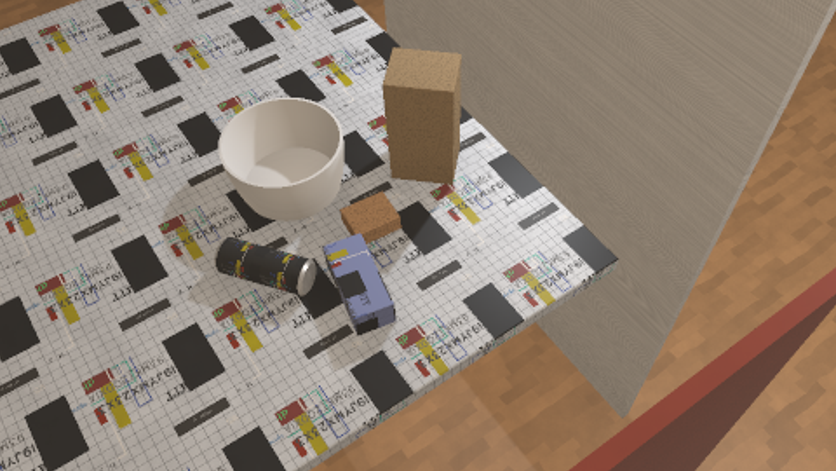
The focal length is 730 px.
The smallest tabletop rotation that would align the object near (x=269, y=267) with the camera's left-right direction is 19 deg.
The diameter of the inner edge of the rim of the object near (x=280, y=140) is 17.3 cm.
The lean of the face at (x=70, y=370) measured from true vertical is 90 deg.
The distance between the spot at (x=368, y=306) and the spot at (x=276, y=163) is 34.3 cm.
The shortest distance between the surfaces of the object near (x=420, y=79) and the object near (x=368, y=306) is 14.7 cm.
